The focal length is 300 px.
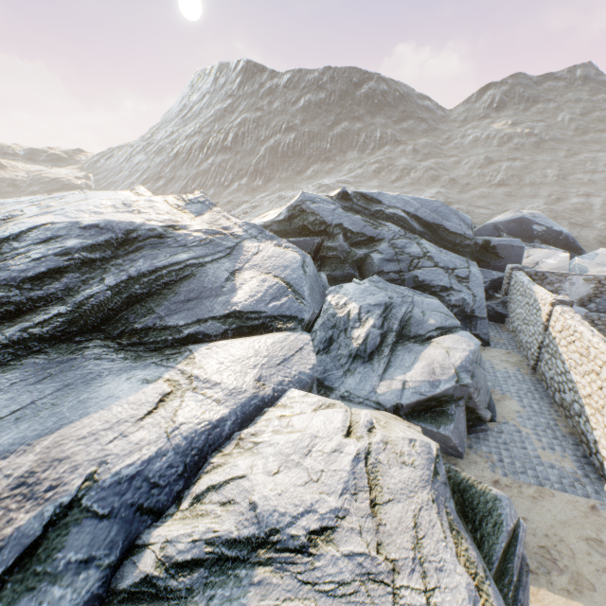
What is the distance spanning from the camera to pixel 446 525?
3.70m

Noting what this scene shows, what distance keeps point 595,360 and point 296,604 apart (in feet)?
33.9

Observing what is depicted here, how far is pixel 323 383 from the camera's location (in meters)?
9.54

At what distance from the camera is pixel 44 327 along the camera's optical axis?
24.5ft

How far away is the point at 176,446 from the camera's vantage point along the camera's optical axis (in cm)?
525

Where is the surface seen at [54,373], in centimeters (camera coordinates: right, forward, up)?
(-555, 677, -158)

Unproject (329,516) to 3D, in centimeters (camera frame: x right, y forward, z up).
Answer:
(35, 391, -276)

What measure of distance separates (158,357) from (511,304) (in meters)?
17.5

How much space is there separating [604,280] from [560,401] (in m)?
10.1

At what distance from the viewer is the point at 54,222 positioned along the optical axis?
9.84 metres

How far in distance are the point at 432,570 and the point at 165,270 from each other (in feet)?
31.5

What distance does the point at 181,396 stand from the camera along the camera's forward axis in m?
6.29

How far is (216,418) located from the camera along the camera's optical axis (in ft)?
18.9

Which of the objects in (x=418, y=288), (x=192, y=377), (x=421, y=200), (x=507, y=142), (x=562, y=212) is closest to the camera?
(x=192, y=377)

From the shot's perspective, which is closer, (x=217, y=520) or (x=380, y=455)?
(x=217, y=520)

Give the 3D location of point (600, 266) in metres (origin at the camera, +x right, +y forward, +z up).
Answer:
(19.09, 19.42, 2.34)

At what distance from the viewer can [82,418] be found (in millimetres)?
5570

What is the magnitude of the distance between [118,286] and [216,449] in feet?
19.5

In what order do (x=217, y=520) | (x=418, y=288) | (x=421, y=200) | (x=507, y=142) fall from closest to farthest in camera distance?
1. (x=217, y=520)
2. (x=418, y=288)
3. (x=421, y=200)
4. (x=507, y=142)

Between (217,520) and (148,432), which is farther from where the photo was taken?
(148,432)

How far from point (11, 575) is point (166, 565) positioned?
180cm

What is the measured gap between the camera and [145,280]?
9.30m

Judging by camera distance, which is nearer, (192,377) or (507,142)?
(192,377)
